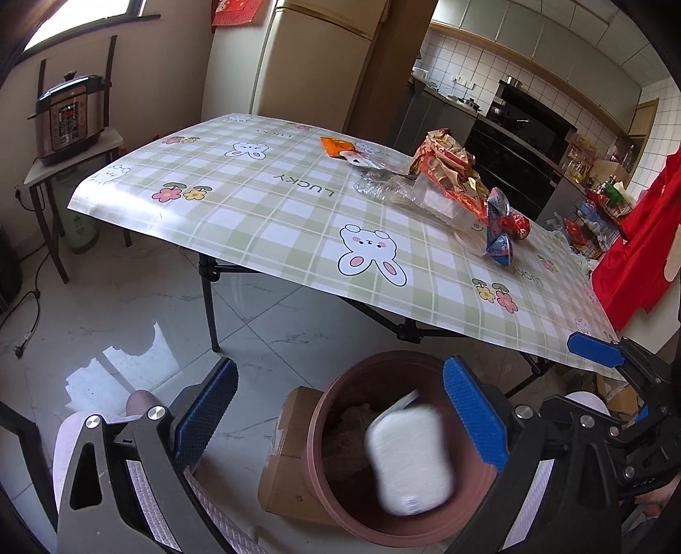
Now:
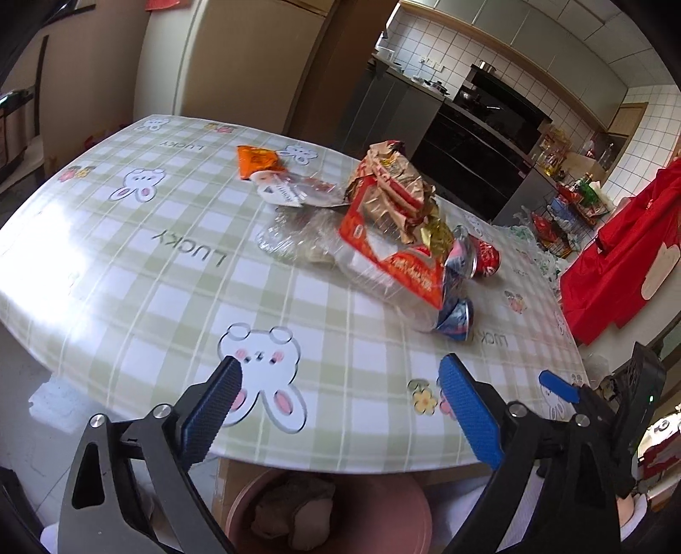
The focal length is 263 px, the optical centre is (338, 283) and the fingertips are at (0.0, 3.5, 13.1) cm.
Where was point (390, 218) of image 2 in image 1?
[446, 179]
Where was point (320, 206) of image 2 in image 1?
[395, 172]
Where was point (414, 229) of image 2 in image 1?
[464, 183]
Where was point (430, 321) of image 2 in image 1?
[480, 248]
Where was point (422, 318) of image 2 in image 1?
[474, 244]
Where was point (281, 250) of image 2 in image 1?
[373, 192]
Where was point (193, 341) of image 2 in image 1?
[320, 228]
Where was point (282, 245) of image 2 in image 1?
[373, 189]
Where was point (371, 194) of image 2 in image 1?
[431, 165]
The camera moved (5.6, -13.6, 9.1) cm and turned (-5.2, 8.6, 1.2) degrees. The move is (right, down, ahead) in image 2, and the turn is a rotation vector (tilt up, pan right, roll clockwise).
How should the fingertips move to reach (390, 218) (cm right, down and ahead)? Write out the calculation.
Same point in image 1: (446, 179)
Lens distortion: too large to triangulate
Estimated depth ≈ 30.1 cm
Right of the camera ≈ 6.2 cm
Down from the camera ≈ -7.7 cm
From the fingertips = (right, down, depth) - fingertips = (6.2, -7.7, 30.1) - (0.0, 3.5, 13.1) = (6.2, -11.2, 17.0) cm
Between the fingers? no
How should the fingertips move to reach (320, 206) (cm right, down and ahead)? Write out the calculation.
Same point in image 1: (395, 172)
Lens distortion: too large to triangulate
Estimated depth ≈ 33.2 cm
Right of the camera ≈ -2.3 cm
Down from the camera ≈ -10.0 cm
From the fingertips = (right, down, depth) - fingertips = (-2.3, -10.0, 33.2) - (0.0, 3.5, 13.1) = (-2.3, -13.5, 20.1) cm
Between the fingers? no
